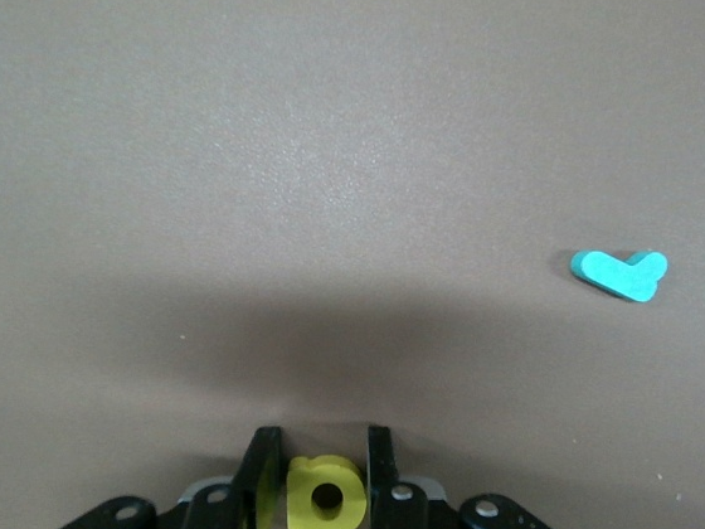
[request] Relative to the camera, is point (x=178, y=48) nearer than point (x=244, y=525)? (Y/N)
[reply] N
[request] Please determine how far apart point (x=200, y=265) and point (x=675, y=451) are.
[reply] 0.167 meters
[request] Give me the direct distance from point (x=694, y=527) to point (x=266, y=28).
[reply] 0.214 meters
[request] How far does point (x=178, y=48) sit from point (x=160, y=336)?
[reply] 0.090 meters
